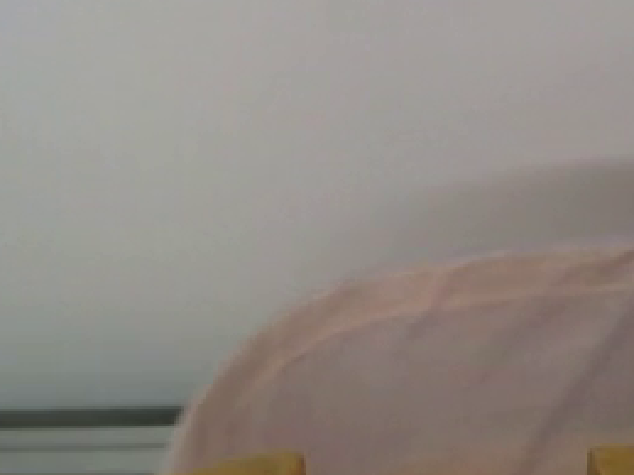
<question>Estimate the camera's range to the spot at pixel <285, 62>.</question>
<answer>56.3 cm</answer>
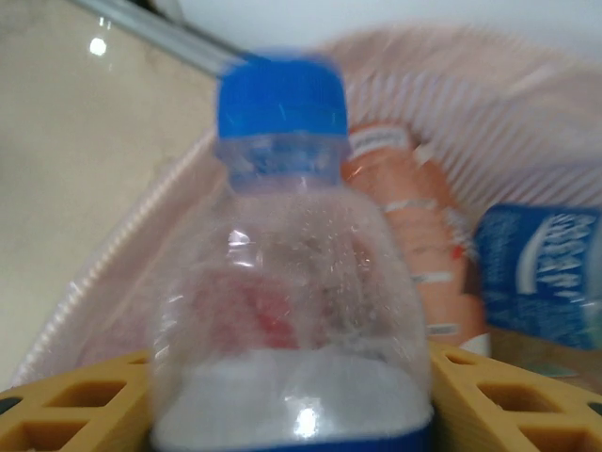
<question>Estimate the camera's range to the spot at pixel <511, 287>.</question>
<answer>15.9 cm</answer>
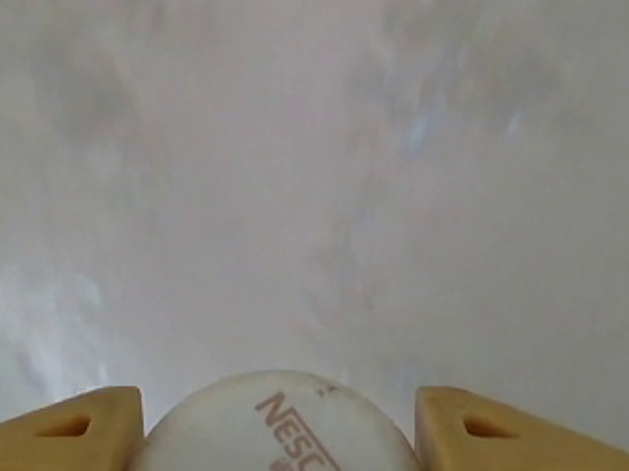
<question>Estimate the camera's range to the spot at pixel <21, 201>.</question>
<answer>38.4 cm</answer>
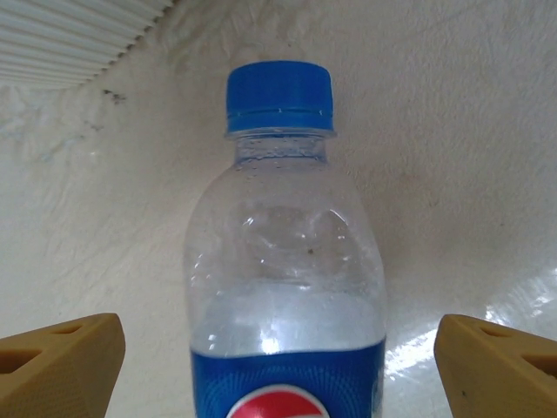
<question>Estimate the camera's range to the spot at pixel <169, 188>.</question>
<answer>14.2 cm</answer>
